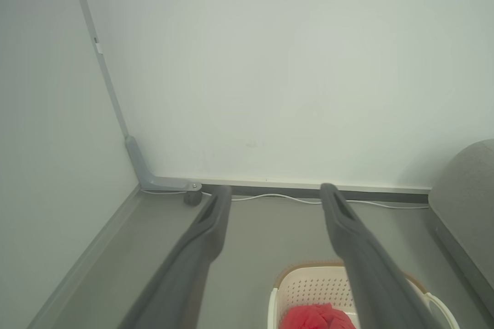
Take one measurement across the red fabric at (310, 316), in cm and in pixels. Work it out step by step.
True size ≈ 13.5 cm
Edges: (285, 316), (347, 316)
Apparent size = 347 - 285 = 62 px
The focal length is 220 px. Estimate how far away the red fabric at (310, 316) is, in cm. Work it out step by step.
Distance = focal length × true size / apparent size = 220 × 13.5 / 62 = 47.9 cm
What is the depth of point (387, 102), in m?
0.660
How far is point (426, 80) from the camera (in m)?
0.619
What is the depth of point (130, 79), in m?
0.627
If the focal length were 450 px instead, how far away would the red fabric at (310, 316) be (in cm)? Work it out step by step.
Distance = focal length × true size / apparent size = 450 × 13.5 / 62 = 98.0 cm
